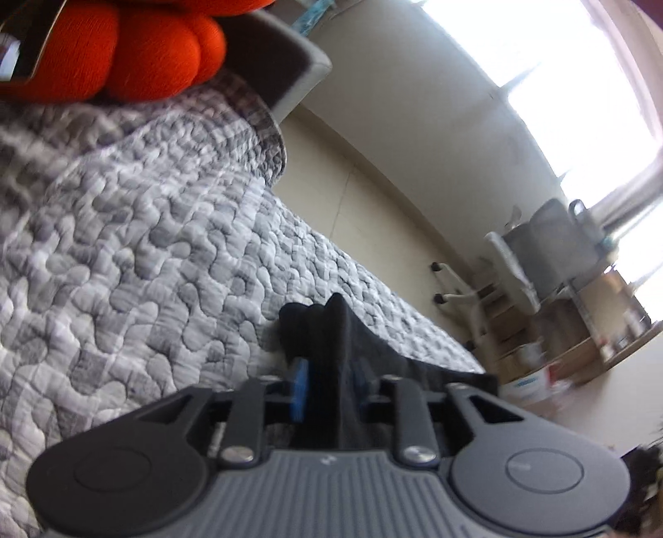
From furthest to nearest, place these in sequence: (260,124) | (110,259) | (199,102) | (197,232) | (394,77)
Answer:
(394,77)
(260,124)
(199,102)
(197,232)
(110,259)

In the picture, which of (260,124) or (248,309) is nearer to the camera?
(248,309)

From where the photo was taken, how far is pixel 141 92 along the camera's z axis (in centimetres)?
22.2

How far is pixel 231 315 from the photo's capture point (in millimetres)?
202

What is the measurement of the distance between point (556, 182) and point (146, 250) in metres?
2.630

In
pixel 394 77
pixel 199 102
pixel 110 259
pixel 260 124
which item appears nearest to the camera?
pixel 110 259

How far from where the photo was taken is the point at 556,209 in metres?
1.610

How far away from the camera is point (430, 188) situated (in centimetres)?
206.6

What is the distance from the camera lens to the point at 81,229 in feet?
0.475

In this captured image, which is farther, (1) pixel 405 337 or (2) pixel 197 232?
(1) pixel 405 337

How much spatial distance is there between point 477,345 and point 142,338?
184.5 centimetres

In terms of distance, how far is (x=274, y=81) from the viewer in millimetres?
410

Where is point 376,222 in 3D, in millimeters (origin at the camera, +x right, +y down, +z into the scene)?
(274, -391, 1723)

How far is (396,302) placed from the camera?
15.73 inches

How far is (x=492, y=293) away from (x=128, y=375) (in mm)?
1991

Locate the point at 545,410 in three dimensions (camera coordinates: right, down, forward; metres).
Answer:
(1.328, 0.730, 1.449)

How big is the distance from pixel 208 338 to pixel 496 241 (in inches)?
65.52

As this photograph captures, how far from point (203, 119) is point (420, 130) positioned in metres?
1.896

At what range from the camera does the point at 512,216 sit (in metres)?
1.653

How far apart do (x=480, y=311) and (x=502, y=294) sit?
50.2 cm

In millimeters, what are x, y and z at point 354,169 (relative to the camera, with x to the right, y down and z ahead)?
(178, -832, 1989)

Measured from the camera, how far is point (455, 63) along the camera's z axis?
4.811 feet

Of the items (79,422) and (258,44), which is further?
(258,44)
